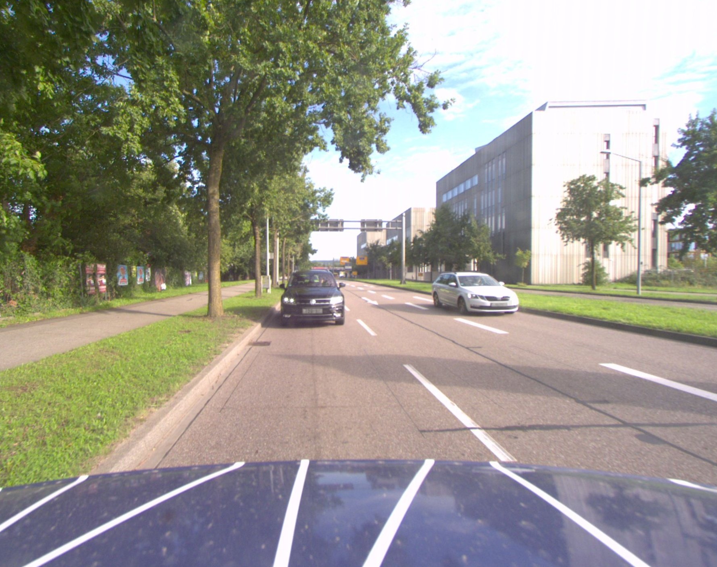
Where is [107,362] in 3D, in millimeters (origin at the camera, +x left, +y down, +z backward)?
(4556, 1426, -6095)

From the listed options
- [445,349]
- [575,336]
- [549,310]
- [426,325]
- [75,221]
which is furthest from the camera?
[75,221]

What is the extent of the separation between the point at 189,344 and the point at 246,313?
221 inches

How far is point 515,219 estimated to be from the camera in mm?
57865

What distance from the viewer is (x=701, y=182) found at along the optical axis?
2333 centimetres

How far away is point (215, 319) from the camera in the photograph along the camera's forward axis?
1071 cm

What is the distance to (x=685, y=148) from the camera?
2427 centimetres

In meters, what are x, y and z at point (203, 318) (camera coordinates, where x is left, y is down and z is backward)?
(5.31, 1.17, -11.83)

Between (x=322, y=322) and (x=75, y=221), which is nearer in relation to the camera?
(x=322, y=322)

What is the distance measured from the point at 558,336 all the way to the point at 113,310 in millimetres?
14414

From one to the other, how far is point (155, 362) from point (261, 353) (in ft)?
7.17

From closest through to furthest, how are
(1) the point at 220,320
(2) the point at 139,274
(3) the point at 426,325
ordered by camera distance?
(1) the point at 220,320 → (3) the point at 426,325 → (2) the point at 139,274

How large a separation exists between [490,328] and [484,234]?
4445 cm

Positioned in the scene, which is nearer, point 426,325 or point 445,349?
point 445,349

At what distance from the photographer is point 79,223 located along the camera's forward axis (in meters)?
14.0

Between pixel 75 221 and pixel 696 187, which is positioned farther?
pixel 696 187

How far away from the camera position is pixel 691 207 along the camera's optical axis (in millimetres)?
24305

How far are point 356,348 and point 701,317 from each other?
32.3ft

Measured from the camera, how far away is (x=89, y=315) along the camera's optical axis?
445 inches

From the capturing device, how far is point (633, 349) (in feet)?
27.2

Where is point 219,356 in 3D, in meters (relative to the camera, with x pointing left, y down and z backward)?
(2.63, 1.35, -6.60)

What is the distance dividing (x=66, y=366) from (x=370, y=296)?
744 inches

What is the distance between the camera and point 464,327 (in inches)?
435
